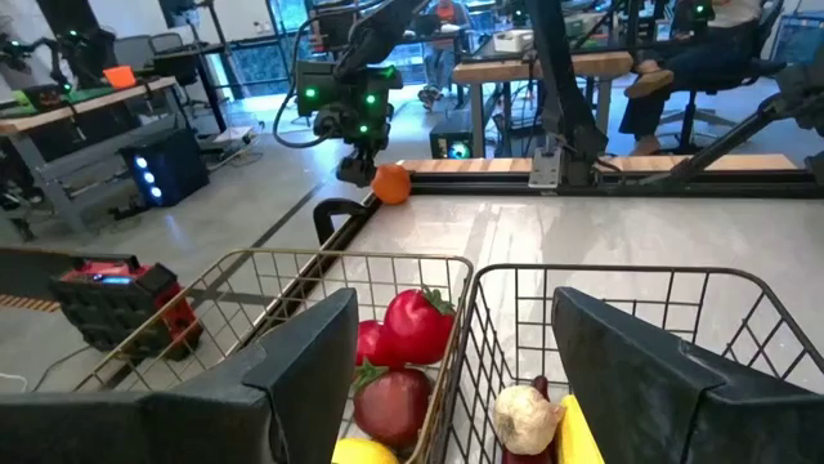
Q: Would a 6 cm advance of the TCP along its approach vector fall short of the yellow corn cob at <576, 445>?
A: yes
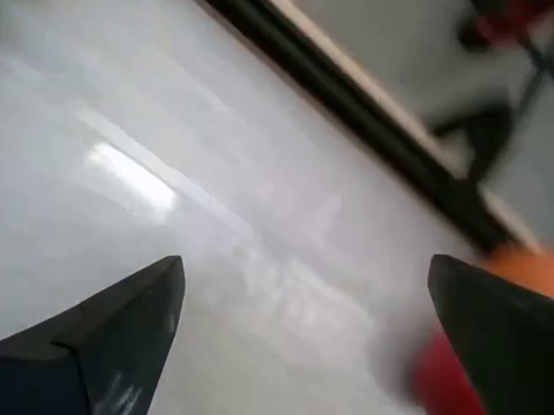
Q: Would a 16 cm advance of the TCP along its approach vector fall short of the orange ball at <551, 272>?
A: no
